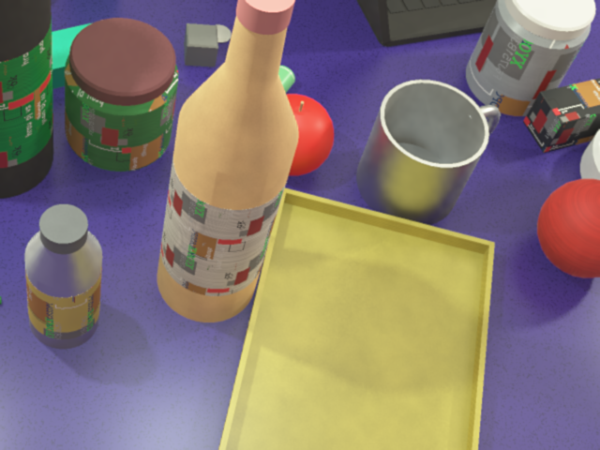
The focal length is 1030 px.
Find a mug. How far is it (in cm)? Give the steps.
Pixel: (427, 136)
Edge pixels: (392, 215), (451, 87)
Size in pixels = sqrt((451 - 392)**2 + (215 - 87)**2) = 141 px
Actual size ~ 11.5 cm
Depth = focal length * actual size / size in pixels = 1030 * 11.5 / 141 = 84.0 cm
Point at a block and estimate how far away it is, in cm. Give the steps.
Pixel: (201, 45)
Edge pixels: (199, 66), (202, 25)
Size in pixels = sqrt((202 - 199)**2 + (66 - 25)**2) = 41 px
Actual size ~ 3.6 cm
Depth = focal length * actual size / size in pixels = 1030 * 3.6 / 41 = 90.4 cm
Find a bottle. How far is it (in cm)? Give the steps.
Pixel: (64, 278)
Edge pixels: (26, 276), (100, 276)
Size in pixels = 100 - 26 = 74 px
Actual size ~ 4.8 cm
Depth = focal length * actual size / size in pixels = 1030 * 4.8 / 74 = 66.8 cm
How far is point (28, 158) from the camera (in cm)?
77.9
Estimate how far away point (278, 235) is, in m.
0.828
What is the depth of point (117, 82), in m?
0.764
